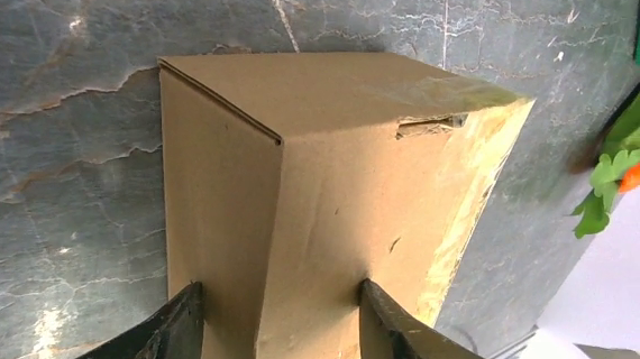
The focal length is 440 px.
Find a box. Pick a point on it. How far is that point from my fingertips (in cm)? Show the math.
Where the fingertips would meet: at (280, 293), depth ≈ 14.9 cm
Box: at (323, 172), depth ≈ 9.8 cm
Forward = object depth - fingertip depth = 9.8 - 14.9 = -5.1 cm
Right of the fingertips ≈ 1.0 cm
Down from the fingertips ≈ -3.4 cm
Straight-line distance = √(forward² + right² + down²) = √((-5.1)² + 1.0² + (-3.4)²) = 6.2 cm
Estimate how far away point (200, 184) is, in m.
0.120
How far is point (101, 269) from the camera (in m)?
0.148
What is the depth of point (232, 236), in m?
0.112
